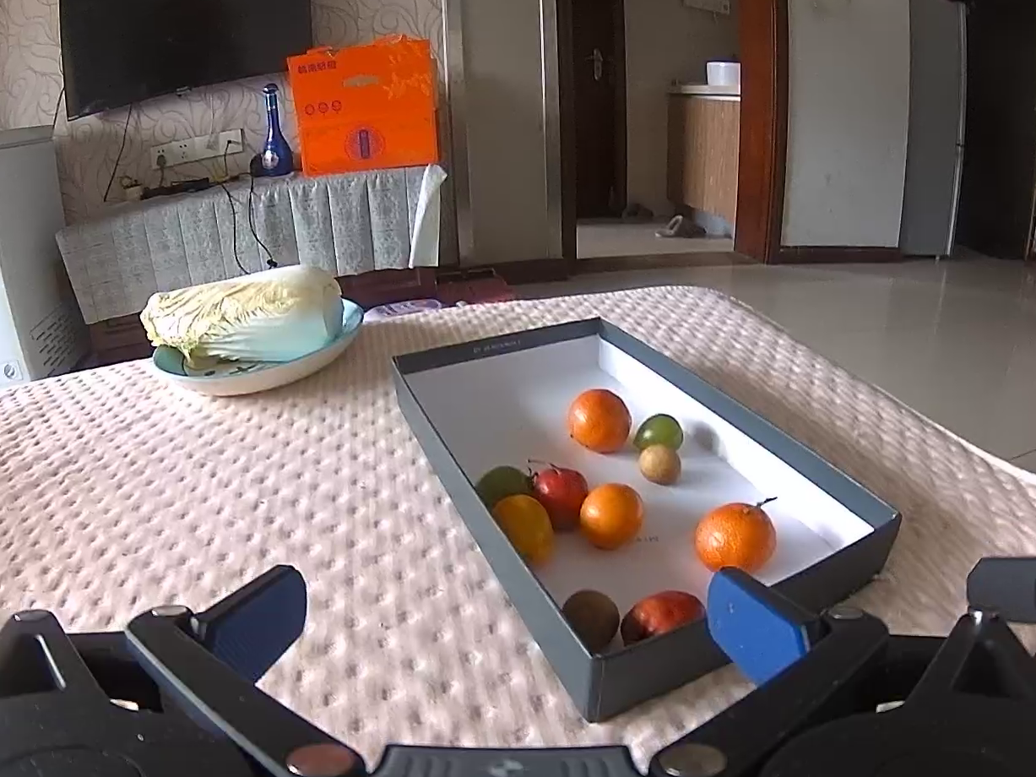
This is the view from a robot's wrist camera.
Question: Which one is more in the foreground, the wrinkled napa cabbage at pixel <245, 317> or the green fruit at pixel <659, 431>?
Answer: the green fruit

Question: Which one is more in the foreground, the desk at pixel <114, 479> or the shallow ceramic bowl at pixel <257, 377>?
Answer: the desk

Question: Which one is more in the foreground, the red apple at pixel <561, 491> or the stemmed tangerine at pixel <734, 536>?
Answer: the stemmed tangerine

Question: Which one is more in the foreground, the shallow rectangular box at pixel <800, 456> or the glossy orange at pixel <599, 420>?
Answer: the shallow rectangular box

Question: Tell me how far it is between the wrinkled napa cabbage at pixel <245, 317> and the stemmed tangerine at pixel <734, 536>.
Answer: 0.433 meters

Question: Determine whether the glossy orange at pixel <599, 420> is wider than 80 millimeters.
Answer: no

